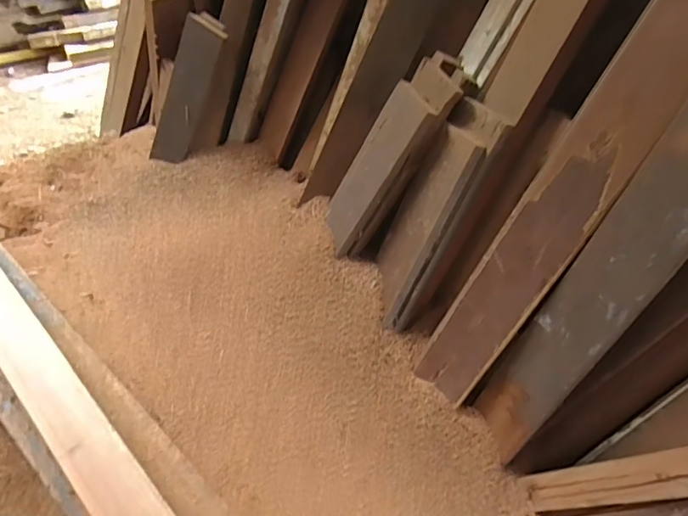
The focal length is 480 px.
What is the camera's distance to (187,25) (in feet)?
4.16

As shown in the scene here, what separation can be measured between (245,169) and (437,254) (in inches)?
27.54

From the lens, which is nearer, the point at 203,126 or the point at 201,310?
the point at 201,310

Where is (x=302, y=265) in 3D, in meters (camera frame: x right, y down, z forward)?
(-0.100, 0.017, 1.172)

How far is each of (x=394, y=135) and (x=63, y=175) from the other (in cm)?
141.8

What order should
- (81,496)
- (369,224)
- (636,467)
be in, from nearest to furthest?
1. (81,496)
2. (636,467)
3. (369,224)

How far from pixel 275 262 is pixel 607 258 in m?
0.73

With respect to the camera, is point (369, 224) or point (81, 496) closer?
point (81, 496)

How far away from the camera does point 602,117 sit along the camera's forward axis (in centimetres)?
75.4

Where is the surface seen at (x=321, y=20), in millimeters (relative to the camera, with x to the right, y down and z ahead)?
(-56, -592, 1208)

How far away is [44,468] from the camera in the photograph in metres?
0.78

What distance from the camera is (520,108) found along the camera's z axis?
85.6 cm

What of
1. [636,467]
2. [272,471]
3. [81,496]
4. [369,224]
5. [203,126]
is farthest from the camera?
[203,126]

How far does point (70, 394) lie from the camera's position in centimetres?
75.0

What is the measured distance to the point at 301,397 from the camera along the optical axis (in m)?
1.11

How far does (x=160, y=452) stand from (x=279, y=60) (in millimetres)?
997

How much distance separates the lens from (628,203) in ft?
2.47

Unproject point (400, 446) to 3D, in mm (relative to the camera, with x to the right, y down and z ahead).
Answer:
(125, 419, 1075)

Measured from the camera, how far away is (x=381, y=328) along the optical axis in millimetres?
1101

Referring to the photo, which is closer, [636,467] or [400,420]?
[636,467]

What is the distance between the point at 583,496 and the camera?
937 millimetres

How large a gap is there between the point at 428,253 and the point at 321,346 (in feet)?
1.11

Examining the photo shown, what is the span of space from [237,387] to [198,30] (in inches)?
36.04
